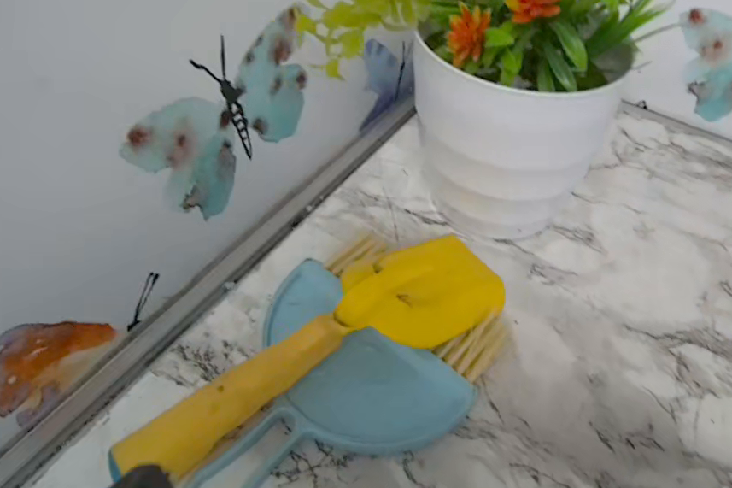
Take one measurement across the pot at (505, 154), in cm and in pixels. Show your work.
Actual span ~ 9.9 cm
Edges: (419, 132), (592, 164)
Span in the image = sqrt((592 - 419)**2 + (164 - 132)**2) = 176 px
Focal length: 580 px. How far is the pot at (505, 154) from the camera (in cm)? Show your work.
Distance = focal length * actual span / span in the image = 580 * 9.9 / 176 = 32.6 cm
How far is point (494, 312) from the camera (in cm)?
31.6
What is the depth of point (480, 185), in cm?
33.0
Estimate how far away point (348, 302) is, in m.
0.289
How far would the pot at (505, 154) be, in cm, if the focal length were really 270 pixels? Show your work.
Distance = focal length * actual span / span in the image = 270 * 9.9 / 176 = 15.2 cm
